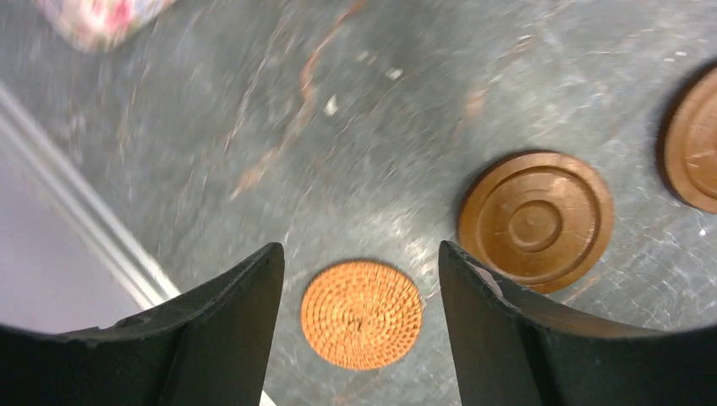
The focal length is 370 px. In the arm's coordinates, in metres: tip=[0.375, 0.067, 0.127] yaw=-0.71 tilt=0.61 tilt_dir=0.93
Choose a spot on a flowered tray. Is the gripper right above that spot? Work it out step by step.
Flowered tray: at (95, 23)
Spot straight below the gripper: (368, 184)
Offset right in the image ~ -0.175 m
Offset up in the image ~ 0.108 m
Image right, in the arm's axes = (cos(yaw), sin(yaw)) = (cos(-0.71), sin(-0.71)) = (0.758, -0.652)
Image up, in the arm's axes = (-sin(yaw), cos(yaw)) = (0.652, 0.758)
Move = offset right * image right + offset up * image up = -0.175 * (0.758, -0.652) + 0.108 * (0.652, 0.758) = (-0.062, 0.196) m
Target = tip + move = (0.375, 0.067) + (-0.062, 0.196) = (0.313, 0.263) m
Length of the move = sqrt((-0.062)**2 + 0.196**2) = 0.206 m
Lined up (within 0.02 m)? 0.206 >= 0.02, so no
